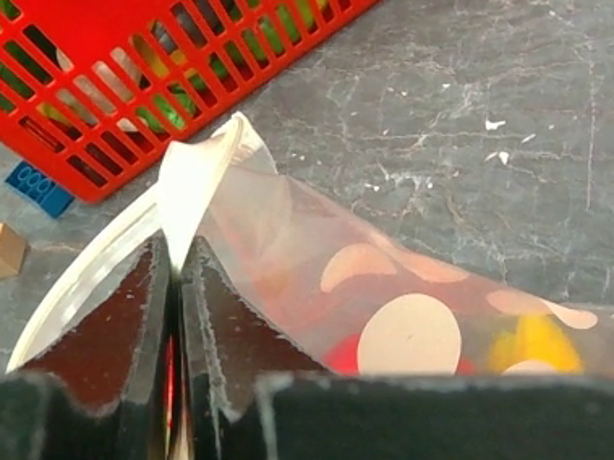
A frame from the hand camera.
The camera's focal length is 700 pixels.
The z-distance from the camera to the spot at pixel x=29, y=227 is 0.53 m.
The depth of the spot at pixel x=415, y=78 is 0.47 m.
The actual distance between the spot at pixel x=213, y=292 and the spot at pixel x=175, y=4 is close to 0.36 m.
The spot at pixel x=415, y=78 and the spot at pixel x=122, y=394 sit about 0.43 m from each other.
